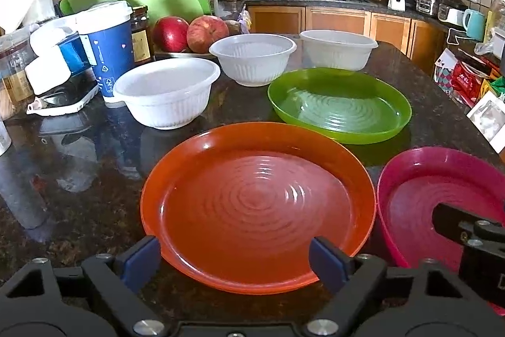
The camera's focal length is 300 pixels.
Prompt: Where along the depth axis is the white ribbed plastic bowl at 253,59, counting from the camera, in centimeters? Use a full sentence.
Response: The z-distance from the camera to the white ribbed plastic bowl at 253,59 is 37.5 centimeters.

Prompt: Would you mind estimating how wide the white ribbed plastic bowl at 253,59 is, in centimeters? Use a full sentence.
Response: To fit around the white ribbed plastic bowl at 253,59, the fingers should spread 9.8 centimeters.

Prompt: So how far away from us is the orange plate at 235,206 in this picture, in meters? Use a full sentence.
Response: In camera coordinates, the orange plate at 235,206 has a depth of 0.240 meters.

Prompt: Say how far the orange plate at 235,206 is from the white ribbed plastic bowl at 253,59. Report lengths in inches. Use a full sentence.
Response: The Euclidean distance from the orange plate at 235,206 to the white ribbed plastic bowl at 253,59 measures 8.8 inches.

